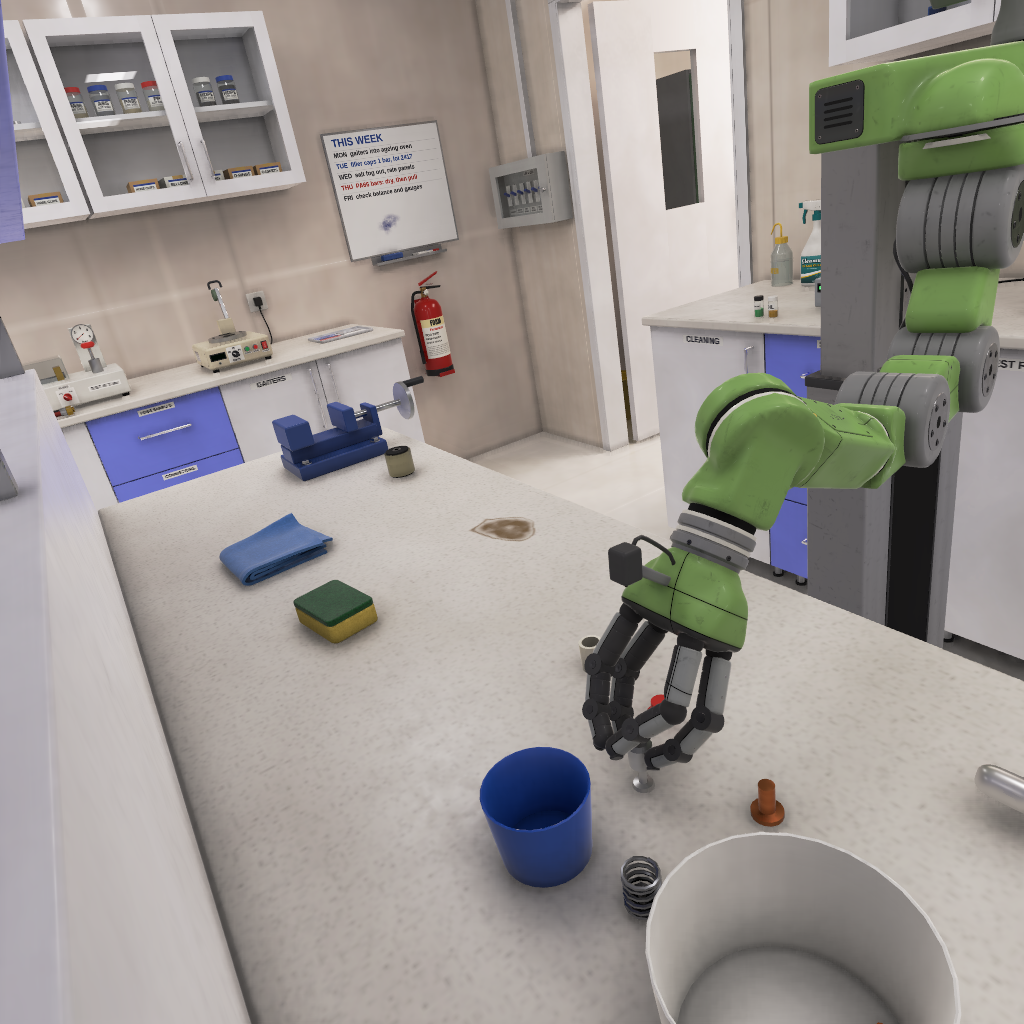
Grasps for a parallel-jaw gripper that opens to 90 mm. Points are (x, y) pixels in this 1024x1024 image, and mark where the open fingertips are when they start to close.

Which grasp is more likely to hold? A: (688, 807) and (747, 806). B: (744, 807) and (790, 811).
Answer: B

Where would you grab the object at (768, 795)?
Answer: [[742, 805], [792, 810]]

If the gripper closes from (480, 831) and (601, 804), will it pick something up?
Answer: Yes

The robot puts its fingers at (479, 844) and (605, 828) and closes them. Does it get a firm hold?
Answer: Yes

